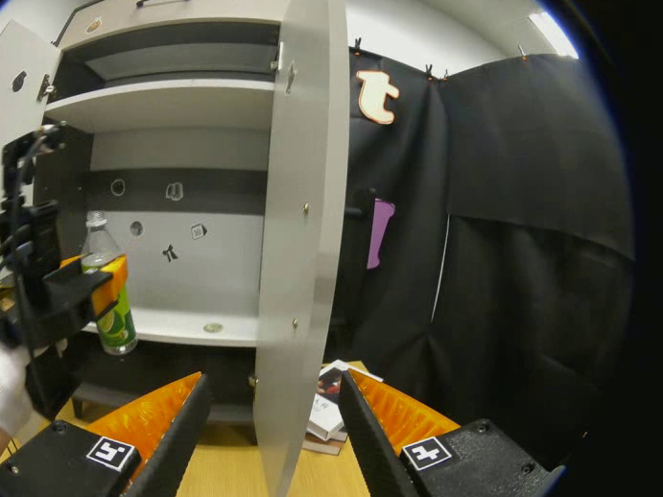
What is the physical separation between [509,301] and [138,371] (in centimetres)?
116.4

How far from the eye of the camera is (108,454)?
4.2 centimetres

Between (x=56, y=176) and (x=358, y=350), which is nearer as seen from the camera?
(x=56, y=176)

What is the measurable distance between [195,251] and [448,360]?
3.663 ft

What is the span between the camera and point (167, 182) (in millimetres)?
550

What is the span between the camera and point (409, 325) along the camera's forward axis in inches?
48.46

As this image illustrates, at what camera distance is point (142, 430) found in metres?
0.070

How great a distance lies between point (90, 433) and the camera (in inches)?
1.92

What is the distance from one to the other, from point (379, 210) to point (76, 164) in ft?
3.326

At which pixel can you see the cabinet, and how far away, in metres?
[173, 149], 0.540 metres

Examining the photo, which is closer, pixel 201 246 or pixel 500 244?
pixel 201 246

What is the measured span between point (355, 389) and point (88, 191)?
71.4 cm

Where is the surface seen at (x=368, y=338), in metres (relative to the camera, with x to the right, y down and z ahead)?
(0.172, 0.423, 1.179)

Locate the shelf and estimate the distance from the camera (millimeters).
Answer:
[177,327], 415 millimeters

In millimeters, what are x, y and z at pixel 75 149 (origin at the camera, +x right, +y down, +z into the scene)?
(-536, -283, 405)

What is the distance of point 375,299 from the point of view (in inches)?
45.65

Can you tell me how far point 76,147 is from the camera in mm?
407

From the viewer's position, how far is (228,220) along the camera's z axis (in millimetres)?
605

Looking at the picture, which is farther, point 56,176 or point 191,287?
point 191,287
